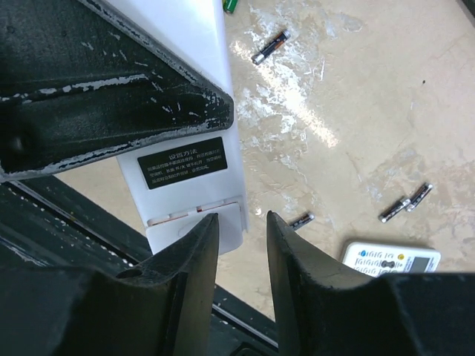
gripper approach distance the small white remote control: 3 inches
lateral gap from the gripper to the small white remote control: Right 7 inches
